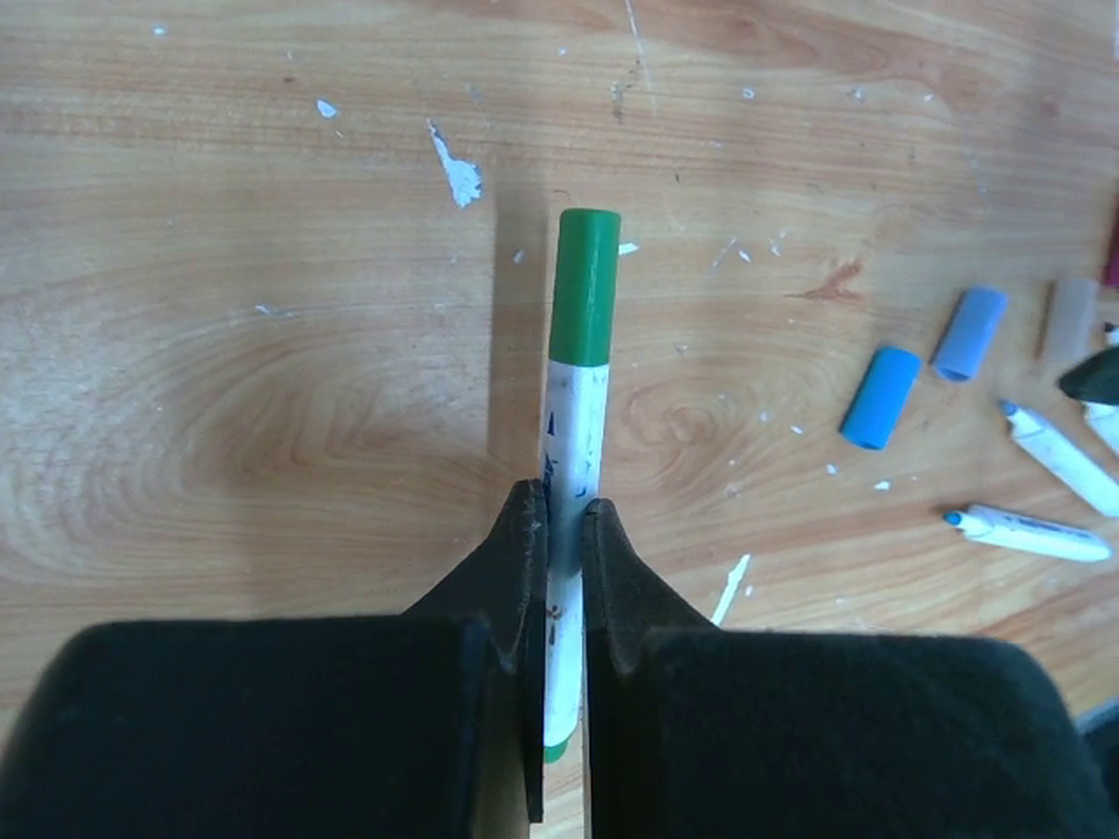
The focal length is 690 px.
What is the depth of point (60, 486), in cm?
12.1
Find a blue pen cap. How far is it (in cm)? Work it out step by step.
Pixel: (871, 418)
Endpoints: (860, 444), (904, 349)
Span in the image = sqrt((904 - 860)^2 + (444 - 349)^2) = 105 px
Physical span: about 3.2 cm
Distance from the camera = focal length * physical span / span in the image = 690 * 3.2 / 105 = 21.0 cm
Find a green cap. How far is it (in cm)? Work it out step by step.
Pixel: (581, 306)
Endpoints: (578, 366), (591, 211)
Span in the image = sqrt((591 - 578)^2 + (366 - 211)^2) = 156 px
Physical span: about 3.0 cm
Distance from the camera = focal length * physical span / span in the image = 690 * 3.0 / 156 = 13.3 cm
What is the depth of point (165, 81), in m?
0.12
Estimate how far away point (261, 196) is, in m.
0.13
